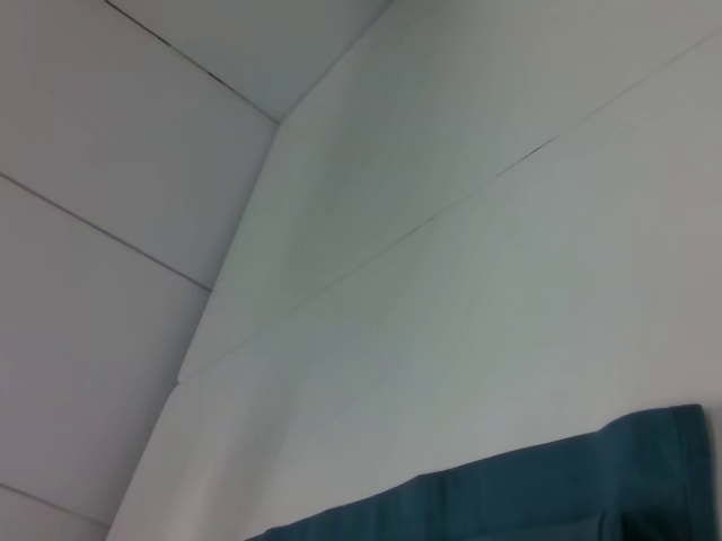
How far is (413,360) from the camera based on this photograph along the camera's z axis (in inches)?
19.78

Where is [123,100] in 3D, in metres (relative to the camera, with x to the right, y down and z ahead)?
(-0.404, -0.287, 1.141)

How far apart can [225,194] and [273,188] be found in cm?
12.4

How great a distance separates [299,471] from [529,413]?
250 millimetres

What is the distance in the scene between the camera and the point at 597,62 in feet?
1.662

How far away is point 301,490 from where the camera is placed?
54.2cm

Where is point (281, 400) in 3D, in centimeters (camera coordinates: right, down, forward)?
(-8.4, 12.4, 66.5)

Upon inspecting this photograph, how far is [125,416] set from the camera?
1.024 m

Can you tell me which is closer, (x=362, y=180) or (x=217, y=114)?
(x=362, y=180)

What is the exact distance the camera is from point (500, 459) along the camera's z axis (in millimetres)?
362

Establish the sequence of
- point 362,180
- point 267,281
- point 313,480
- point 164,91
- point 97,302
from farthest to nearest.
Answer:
point 164,91
point 97,302
point 267,281
point 362,180
point 313,480

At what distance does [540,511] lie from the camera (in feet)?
1.050

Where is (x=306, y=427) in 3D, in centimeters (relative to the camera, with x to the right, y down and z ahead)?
(-5.3, 13.3, 59.1)

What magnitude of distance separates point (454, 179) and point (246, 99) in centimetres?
78.9

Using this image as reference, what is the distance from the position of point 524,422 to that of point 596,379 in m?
0.049

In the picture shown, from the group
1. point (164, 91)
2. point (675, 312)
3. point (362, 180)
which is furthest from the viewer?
point (164, 91)

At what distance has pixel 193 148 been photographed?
1200 millimetres

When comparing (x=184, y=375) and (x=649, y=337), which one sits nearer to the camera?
(x=649, y=337)

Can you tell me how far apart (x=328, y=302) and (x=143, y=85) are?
683 millimetres

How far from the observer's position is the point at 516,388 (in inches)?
15.55

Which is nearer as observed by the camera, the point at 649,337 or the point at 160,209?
the point at 649,337

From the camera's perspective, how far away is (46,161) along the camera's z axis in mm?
1045

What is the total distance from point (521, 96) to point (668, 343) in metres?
0.313
